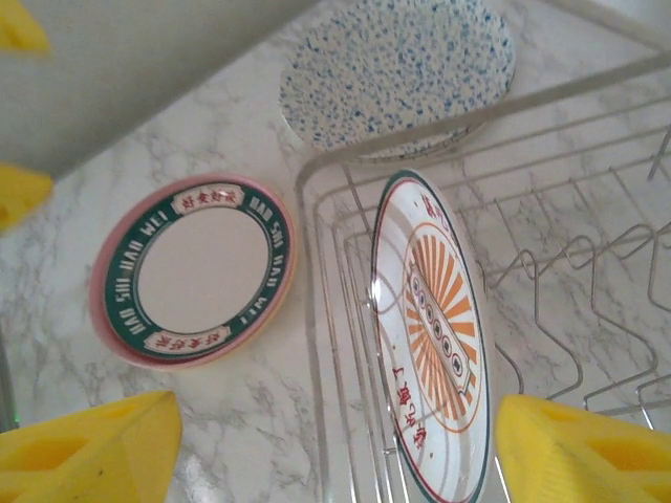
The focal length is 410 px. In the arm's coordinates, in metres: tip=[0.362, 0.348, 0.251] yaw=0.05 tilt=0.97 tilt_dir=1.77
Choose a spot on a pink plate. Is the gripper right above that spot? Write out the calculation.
Pink plate: at (98, 299)
Going straight down, the gripper lands at: (405, 463)
Error right in the picture ≈ -0.270 m
Error up in the picture ≈ 0.138 m
Picture right, in the arm's axes = (cos(yaw), sin(yaw)) = (cos(0.05), sin(0.05)) = (0.999, 0.050)
Picture up, in the arm's axes = (-sin(yaw), cos(yaw)) = (-0.050, 0.999)
Move = error right × picture right + error up × picture up = -0.270 × (0.999, 0.050) + 0.138 × (-0.050, 0.999) = (-0.277, 0.124) m
Goal = tip + move = (0.362, 0.348) + (-0.277, 0.124) = (0.085, 0.472) m
Length of the move = √((-0.277)² + 0.124²) = 0.303 m
Lined up (within 0.02 m)? 0.303 ≥ 0.02, so no
